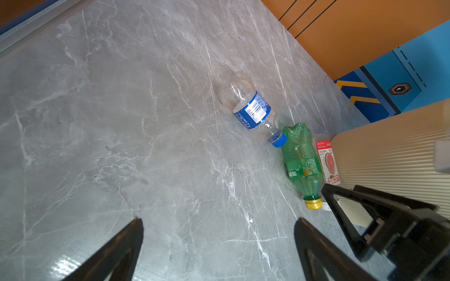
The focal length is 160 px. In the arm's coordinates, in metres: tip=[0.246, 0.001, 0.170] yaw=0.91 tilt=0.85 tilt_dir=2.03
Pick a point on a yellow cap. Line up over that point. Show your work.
Yellow cap: at (313, 205)
Spot straight below the gripper: (169, 204)
Gap right in the image ≈ 0.266 m
Gap up in the image ≈ -0.011 m
Image right, in the arm's axes = (cos(yaw), sin(yaw)) = (cos(0.91), sin(0.91)) = (0.614, 0.790)
Image up, in the arm's axes = (-sin(yaw), cos(yaw)) = (-0.790, 0.614)
Move = gap right × image right + gap up × image up = 0.266 × (0.614, 0.790) + (-0.011) × (-0.790, 0.614) = (0.172, 0.203) m
Goal = tip + move = (0.246, 0.001) + (0.172, 0.203) = (0.418, 0.204) m
Distance to move = √(0.172² + 0.203²) = 0.266 m
Already lined up (within 0.02 m)? 0.266 ≥ 0.02, so no
